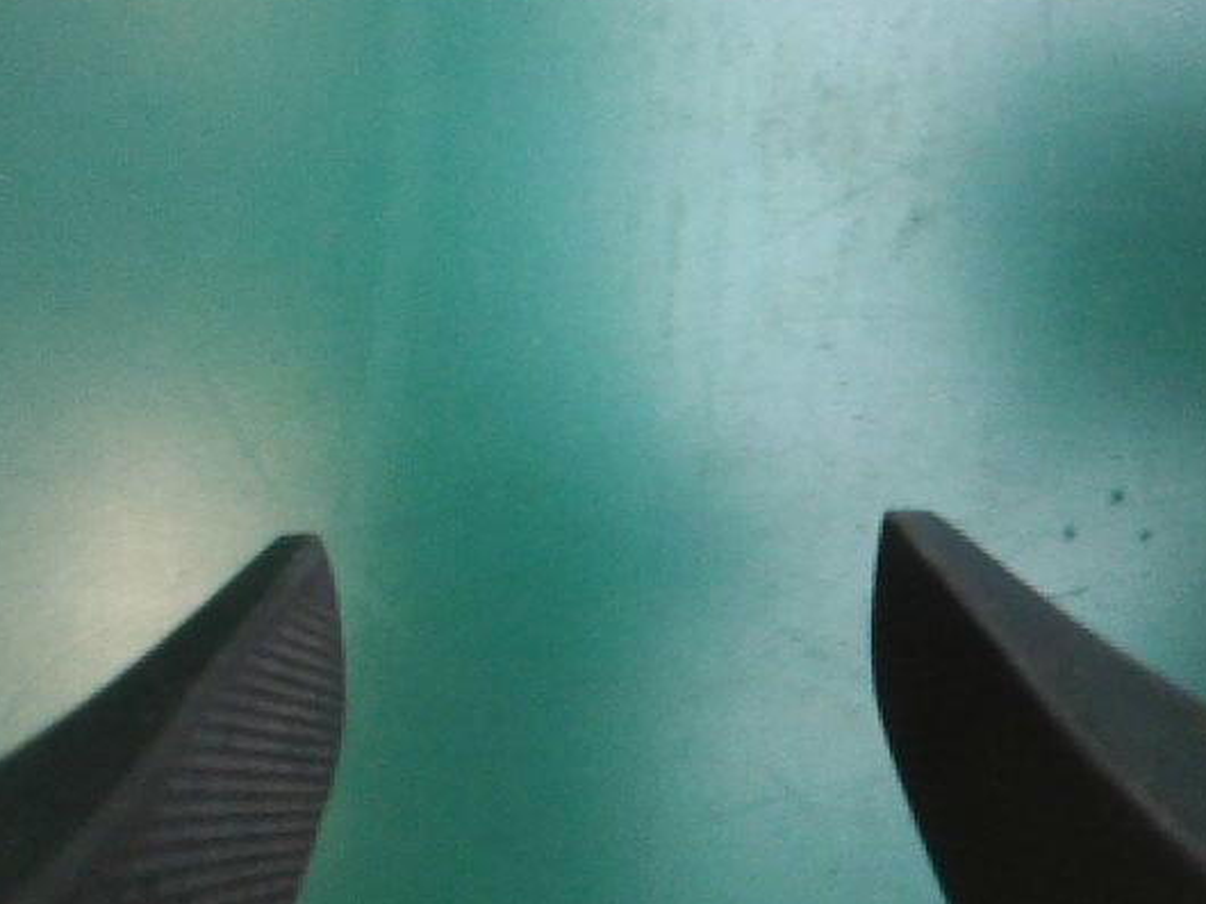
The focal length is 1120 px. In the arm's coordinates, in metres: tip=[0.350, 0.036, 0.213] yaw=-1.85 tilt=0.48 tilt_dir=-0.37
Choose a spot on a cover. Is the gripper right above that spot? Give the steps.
Cover: pixel (624, 162)
Where the gripper would land: (572, 515)
Offset right in the image ~ 0.015 m
Offset up in the image ~ 0.083 m
Image right, in the arm's axes = (cos(yaw), sin(yaw)) = (cos(-1.85), sin(-1.85)) = (-0.276, -0.961)
Image up, in the arm's axes = (-sin(yaw), cos(yaw)) = (0.961, -0.276)
Move = offset right * image right + offset up * image up = 0.015 * (-0.276, -0.961) + 0.083 * (0.961, -0.276) = (0.076, -0.037) m
New position = tip + move = (0.350, 0.036) + (0.076, -0.037) = (0.426, -0.001) m
Distance to move = sqrt(0.076**2 + (-0.037)**2) = 0.085 m
Lined up (within 0.02 m)? 0.085 >= 0.02, so no
